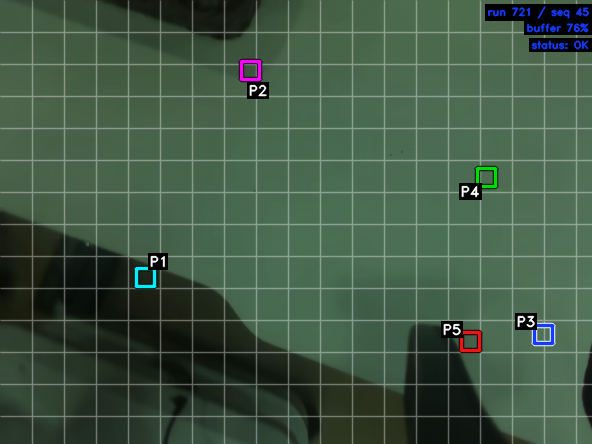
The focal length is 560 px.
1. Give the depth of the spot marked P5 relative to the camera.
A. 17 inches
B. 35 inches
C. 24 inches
A
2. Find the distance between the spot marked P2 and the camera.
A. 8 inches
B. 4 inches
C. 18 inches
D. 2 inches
C
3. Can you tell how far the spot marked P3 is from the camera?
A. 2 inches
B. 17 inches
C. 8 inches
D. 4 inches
B
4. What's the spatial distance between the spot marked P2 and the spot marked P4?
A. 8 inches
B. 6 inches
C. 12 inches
A
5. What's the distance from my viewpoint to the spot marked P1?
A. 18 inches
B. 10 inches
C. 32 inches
A
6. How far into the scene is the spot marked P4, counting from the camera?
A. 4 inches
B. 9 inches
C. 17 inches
C
